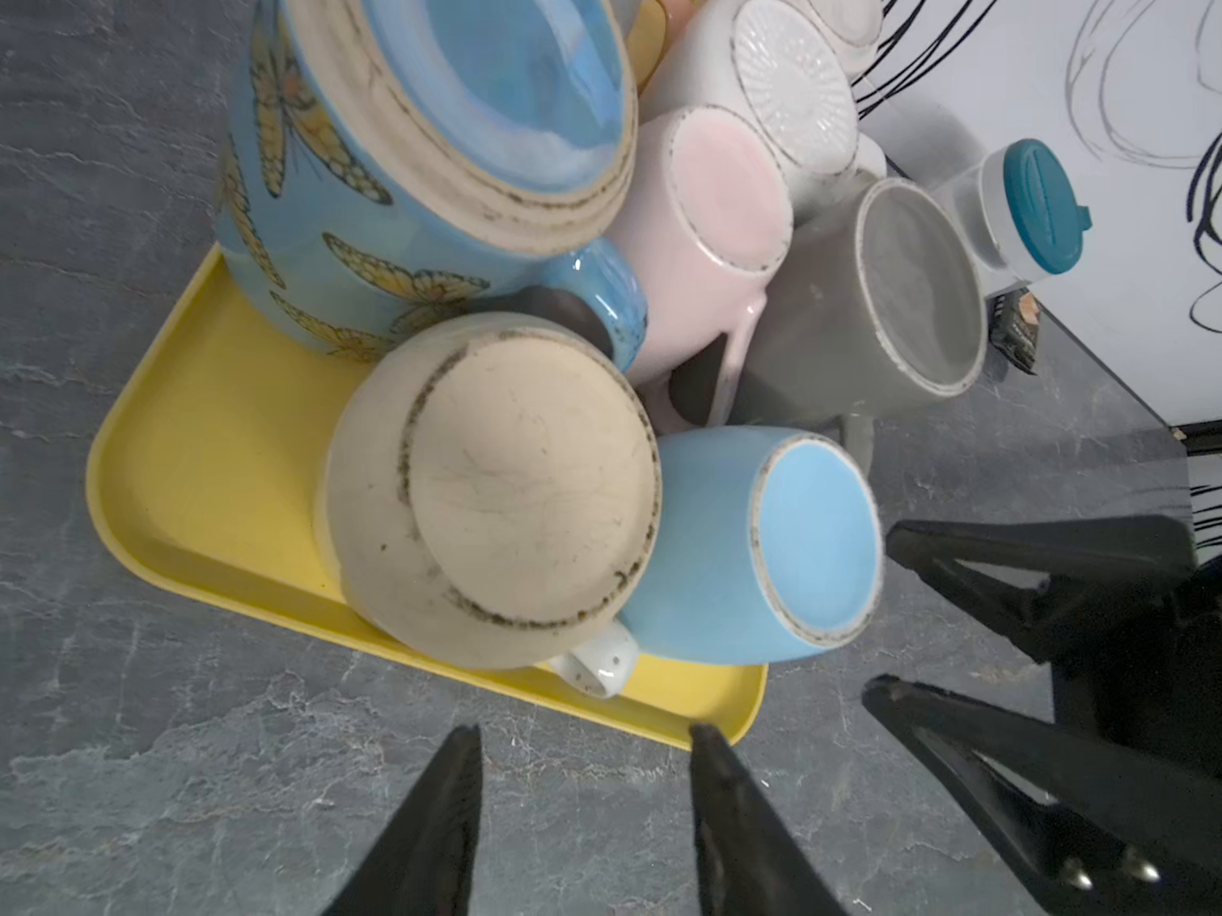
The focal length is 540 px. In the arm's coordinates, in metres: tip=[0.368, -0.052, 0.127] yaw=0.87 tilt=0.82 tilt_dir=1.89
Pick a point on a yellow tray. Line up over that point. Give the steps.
Yellow tray: at (217, 428)
Where the gripper would land: (428, 659)
Gap right in the image ≈ -0.069 m
Gap up in the image ≈ 0.071 m
Image right, in the arm's axes = (cos(yaw), sin(yaw)) = (cos(0.87), sin(0.87)) = (0.645, 0.764)
Image up, in the arm's axes = (-sin(yaw), cos(yaw)) = (-0.764, 0.645)
Move = gap right × image right + gap up × image up = -0.069 × (0.645, 0.764) + 0.071 × (-0.764, 0.645) = (-0.099, -0.007) m
Goal = tip + move = (0.368, -0.052) + (-0.099, -0.007) = (0.269, -0.059) m
Length of the move = √((-0.099)² + (-0.007)²) = 0.099 m
Lined up to begin with (within 0.02 m)? 0.099 ≥ 0.02, so no
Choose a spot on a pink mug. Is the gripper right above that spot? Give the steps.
Pink mug: at (702, 226)
Where the gripper would land: (428, 659)
Gap right in the image ≈ 0.050 m
Gap up in the image ≈ 0.119 m
Image right, in the arm's axes = (cos(yaw), sin(yaw)) = (cos(0.87), sin(0.87)) = (0.645, 0.764)
Image up, in the arm's axes = (-sin(yaw), cos(yaw)) = (-0.764, 0.645)
Move = gap right × image right + gap up × image up = 0.050 × (0.645, 0.764) + 0.119 × (-0.764, 0.645) = (-0.059, 0.115) m
Goal = tip + move = (0.368, -0.052) + (-0.059, 0.115) = (0.309, 0.063) m
Length of the move = √((-0.059)² + 0.115²) = 0.129 m
Lined up (within 0.02 m)? 0.129 ≥ 0.02, so no
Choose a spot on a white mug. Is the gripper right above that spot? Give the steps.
White mug: at (750, 58)
Where the gripper would land: (428, 659)
Gap right in the image ≈ 0.091 m
Gap up in the image ≈ 0.205 m
Image right, in the arm's axes = (cos(yaw), sin(yaw)) = (cos(0.87), sin(0.87)) = (0.645, 0.764)
Image up, in the arm's axes = (-sin(yaw), cos(yaw)) = (-0.764, 0.645)
Move = gap right × image right + gap up × image up = 0.091 × (0.645, 0.764) + 0.205 × (-0.764, 0.645) = (-0.098, 0.202) m
Goal = tip + move = (0.368, -0.052) + (-0.098, 0.202) = (0.270, 0.150) m
Length of the move = √((-0.098)² + 0.202²) = 0.225 m
Lined up (within 0.02 m)? 0.225 ≥ 0.02, so no
